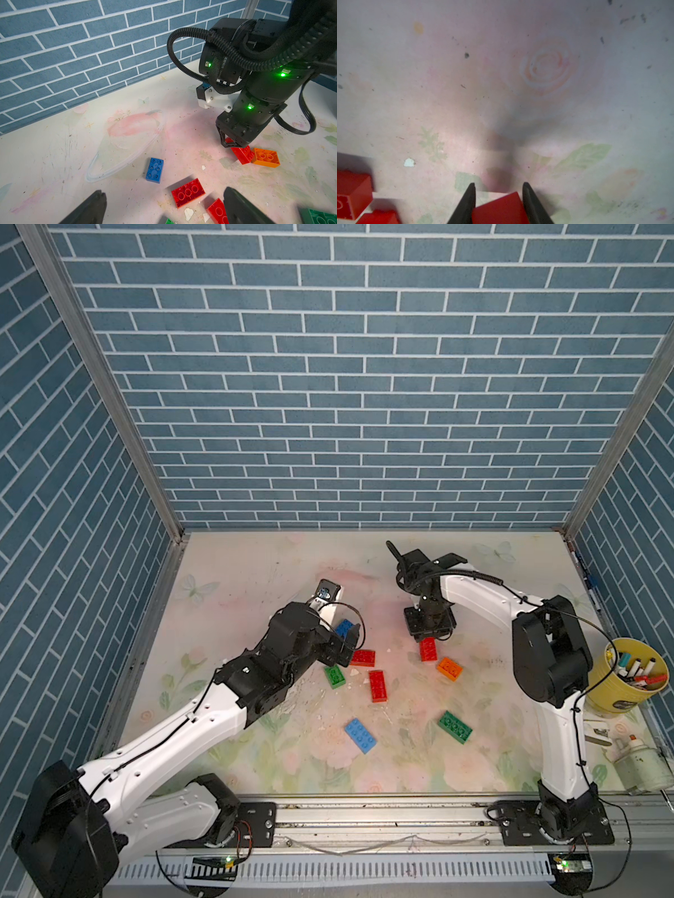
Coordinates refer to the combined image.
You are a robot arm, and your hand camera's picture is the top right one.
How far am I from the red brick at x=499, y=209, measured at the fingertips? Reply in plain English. Measured at the fingertips, my distance to the red brick at x=499, y=209 is 1.7 cm.
